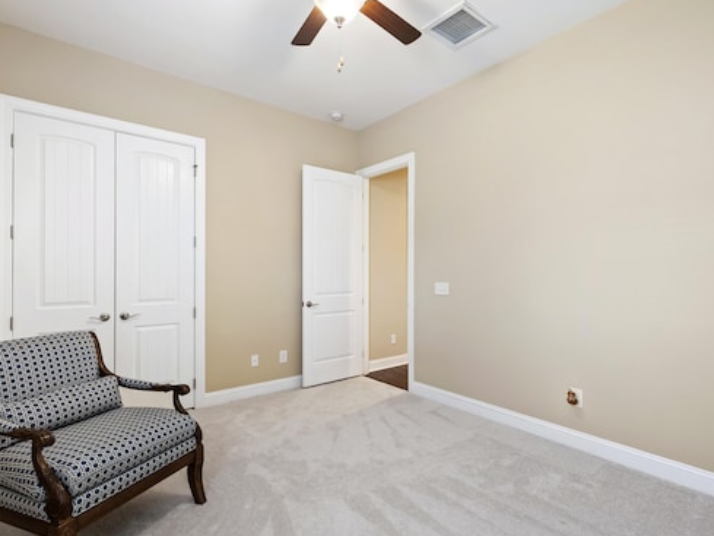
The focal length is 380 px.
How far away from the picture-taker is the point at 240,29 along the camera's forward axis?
2781mm

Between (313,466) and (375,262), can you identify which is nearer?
(313,466)

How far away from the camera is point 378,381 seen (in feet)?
14.0

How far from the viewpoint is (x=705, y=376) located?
2045 millimetres

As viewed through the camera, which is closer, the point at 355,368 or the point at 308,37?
the point at 308,37

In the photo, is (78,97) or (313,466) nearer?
(313,466)

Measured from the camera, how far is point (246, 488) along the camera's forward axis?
2140 mm

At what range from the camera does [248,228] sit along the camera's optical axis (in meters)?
3.86

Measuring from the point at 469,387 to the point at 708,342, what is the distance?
5.66 ft

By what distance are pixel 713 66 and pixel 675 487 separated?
2.37 m

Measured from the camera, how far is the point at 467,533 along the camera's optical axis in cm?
173

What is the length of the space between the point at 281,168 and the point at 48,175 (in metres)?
1.90

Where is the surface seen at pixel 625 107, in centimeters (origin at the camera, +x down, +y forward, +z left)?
(-102, 241, -172)

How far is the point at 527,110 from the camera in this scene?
116 inches

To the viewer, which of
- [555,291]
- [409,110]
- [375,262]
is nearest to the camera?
[555,291]

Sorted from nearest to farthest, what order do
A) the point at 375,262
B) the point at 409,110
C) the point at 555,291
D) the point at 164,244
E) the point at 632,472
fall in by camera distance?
the point at 632,472, the point at 555,291, the point at 164,244, the point at 409,110, the point at 375,262

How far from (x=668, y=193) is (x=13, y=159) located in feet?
14.0

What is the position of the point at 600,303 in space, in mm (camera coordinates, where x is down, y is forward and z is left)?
(241, 2498, -1646)

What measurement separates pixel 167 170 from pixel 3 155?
1.02 m

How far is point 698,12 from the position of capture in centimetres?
213

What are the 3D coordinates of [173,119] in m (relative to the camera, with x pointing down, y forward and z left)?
(-1.29, 3.47, 1.59)

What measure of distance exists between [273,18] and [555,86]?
79.8 inches

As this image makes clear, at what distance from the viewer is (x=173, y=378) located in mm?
3353
